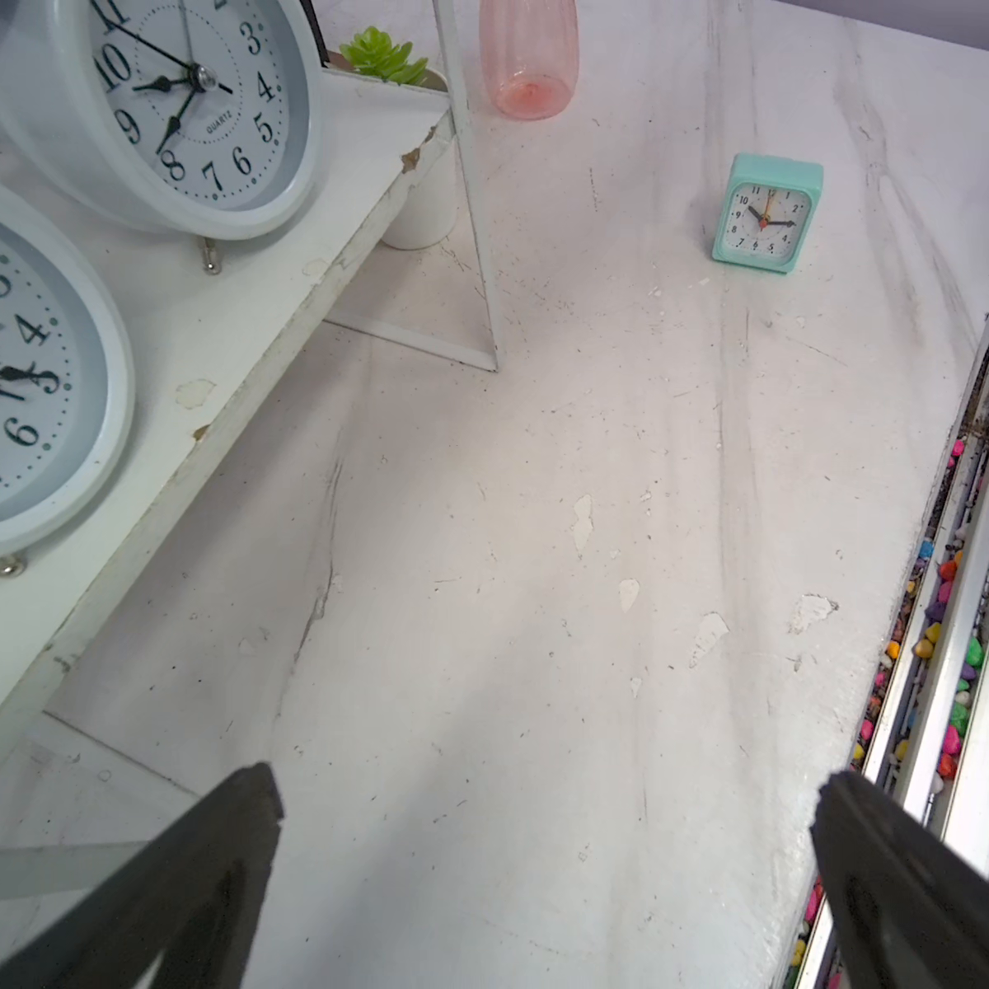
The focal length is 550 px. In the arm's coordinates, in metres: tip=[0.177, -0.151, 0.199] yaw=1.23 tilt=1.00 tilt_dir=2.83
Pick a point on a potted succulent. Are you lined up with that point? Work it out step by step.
Potted succulent: at (372, 56)
Spot straight below the gripper: (573, 823)
Gap right in the image ≈ -0.117 m
Gap up in the image ≈ 0.396 m
Image right, in the arm's axes = (cos(yaw), sin(yaw)) = (cos(1.23), sin(1.23)) = (0.334, 0.942)
Image up, in the arm's axes = (-sin(yaw), cos(yaw)) = (-0.942, 0.334)
Move = gap right · image right + gap up · image up = -0.117 · (0.334, 0.942) + 0.396 · (-0.942, 0.334) = (-0.412, 0.022) m
Goal = tip + move = (0.177, -0.151) + (-0.412, 0.022) = (-0.235, -0.129) m
Length of the move = √((-0.412)² + 0.022²) = 0.413 m
Lined up (within 0.02 m)? 0.413 ≥ 0.02, so no
